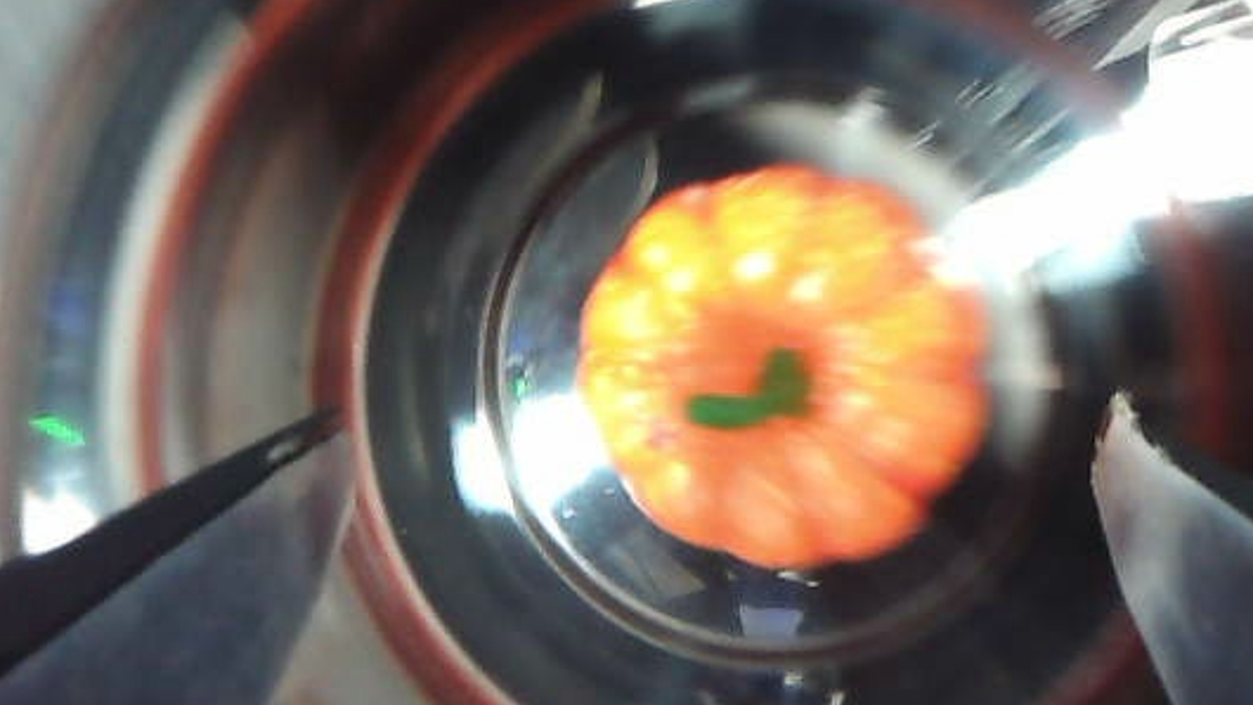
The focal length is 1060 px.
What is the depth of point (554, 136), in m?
0.26
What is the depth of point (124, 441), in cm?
18.9
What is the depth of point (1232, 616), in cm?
10.4
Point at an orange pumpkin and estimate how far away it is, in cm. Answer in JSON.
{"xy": [781, 367], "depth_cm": 18.6}
